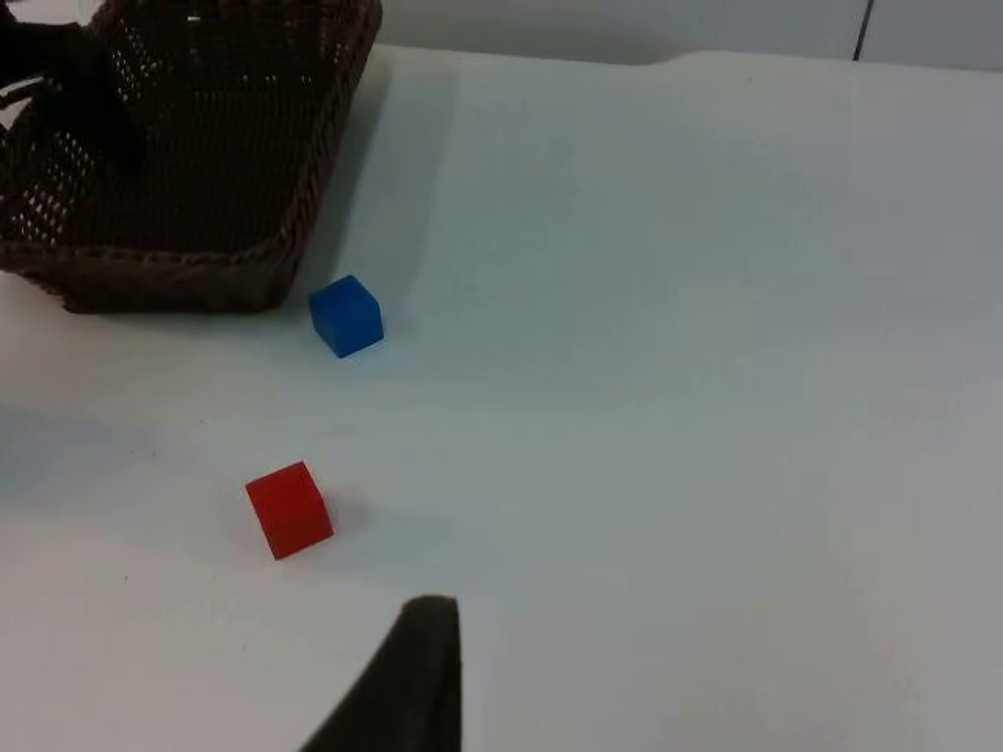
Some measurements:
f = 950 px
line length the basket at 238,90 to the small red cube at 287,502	39.3 cm
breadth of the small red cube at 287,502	2.9 cm
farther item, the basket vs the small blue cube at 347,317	the basket
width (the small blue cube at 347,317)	3.9 cm
